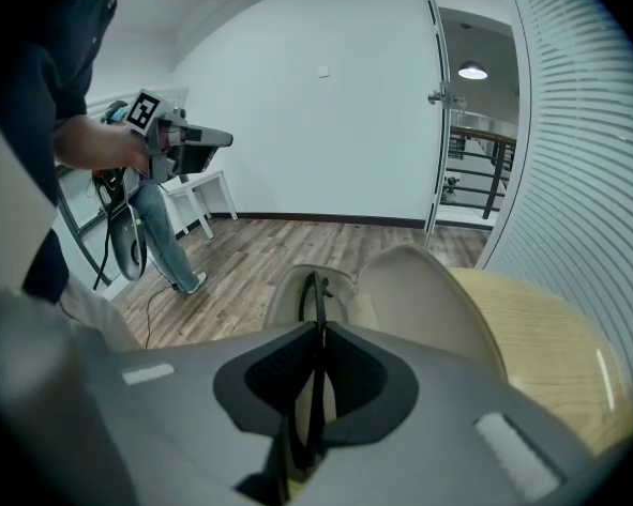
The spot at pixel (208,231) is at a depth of 6.1ft.
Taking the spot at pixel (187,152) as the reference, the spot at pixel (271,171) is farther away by 4.6ft.
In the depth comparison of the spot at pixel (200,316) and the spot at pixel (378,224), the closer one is the spot at pixel (200,316).
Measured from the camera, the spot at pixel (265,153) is 4.9ft away.
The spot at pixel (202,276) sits 4.3ft from the camera.
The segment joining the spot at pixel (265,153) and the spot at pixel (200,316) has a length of 5.3ft.
